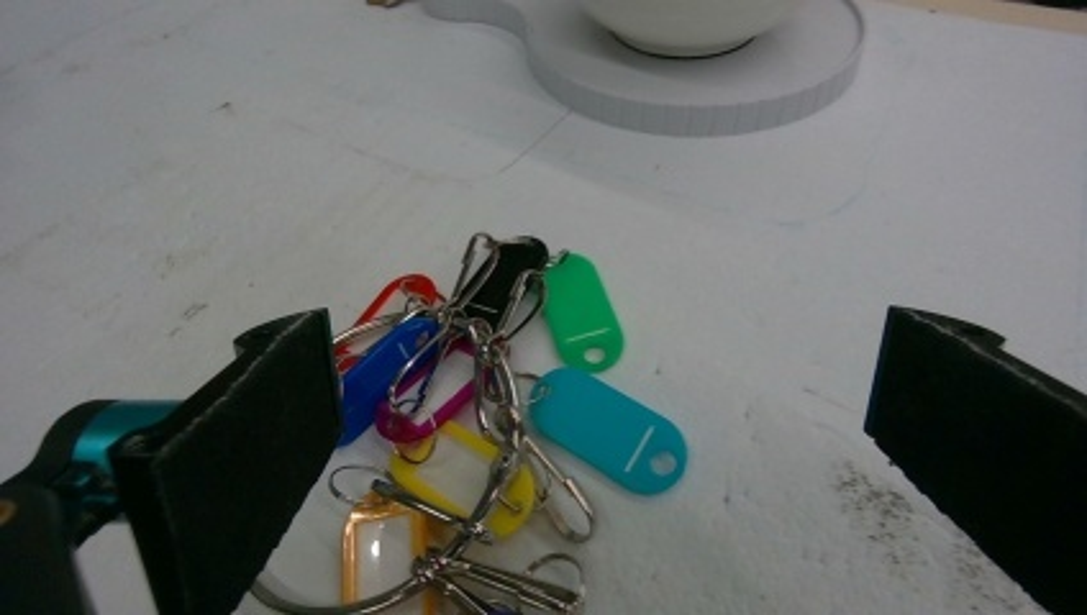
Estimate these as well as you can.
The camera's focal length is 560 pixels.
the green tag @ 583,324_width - 21 mm
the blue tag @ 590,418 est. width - 21 mm
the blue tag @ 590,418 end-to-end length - 47 mm
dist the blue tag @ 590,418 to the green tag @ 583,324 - 34 mm
